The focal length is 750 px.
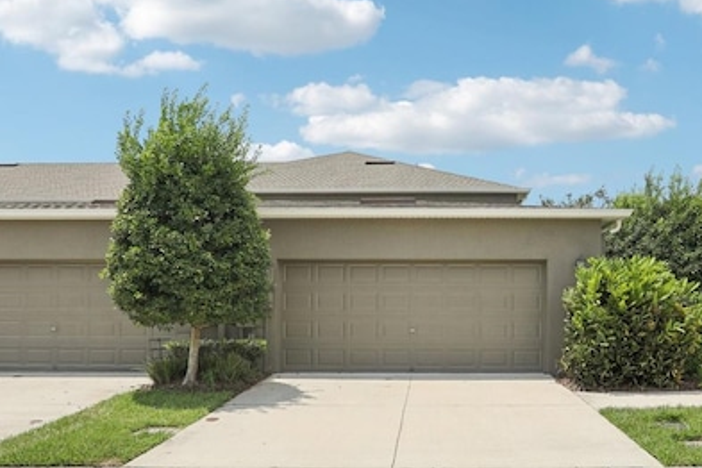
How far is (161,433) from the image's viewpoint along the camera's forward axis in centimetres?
873

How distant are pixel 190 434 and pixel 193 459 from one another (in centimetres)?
123

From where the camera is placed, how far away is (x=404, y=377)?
13405 mm

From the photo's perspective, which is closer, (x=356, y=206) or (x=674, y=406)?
(x=674, y=406)

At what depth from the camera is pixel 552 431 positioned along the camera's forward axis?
28.0 feet

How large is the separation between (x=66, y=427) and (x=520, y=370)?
27.2ft

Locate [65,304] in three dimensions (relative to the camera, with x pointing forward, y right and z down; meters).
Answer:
(15.28, -5.57, 1.41)

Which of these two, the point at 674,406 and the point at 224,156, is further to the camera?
the point at 224,156

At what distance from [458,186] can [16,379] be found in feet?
35.4

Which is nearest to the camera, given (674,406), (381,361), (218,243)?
(674,406)

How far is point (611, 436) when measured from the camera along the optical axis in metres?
8.10

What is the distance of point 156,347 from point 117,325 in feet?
2.96

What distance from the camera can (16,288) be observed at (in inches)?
607

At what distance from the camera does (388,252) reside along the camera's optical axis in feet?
47.1

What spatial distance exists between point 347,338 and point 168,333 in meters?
3.52

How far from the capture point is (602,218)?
1387cm

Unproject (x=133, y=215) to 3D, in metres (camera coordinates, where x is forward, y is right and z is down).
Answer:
(11.90, -3.31, -0.27)

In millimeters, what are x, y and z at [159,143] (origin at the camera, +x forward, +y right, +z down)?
(11863, -2881, -1355)

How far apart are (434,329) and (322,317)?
2.21m

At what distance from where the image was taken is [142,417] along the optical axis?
9.68m

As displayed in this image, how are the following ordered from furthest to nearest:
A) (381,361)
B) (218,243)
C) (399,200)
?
(399,200) → (381,361) → (218,243)

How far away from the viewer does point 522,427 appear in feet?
28.9

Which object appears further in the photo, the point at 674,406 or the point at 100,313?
the point at 100,313
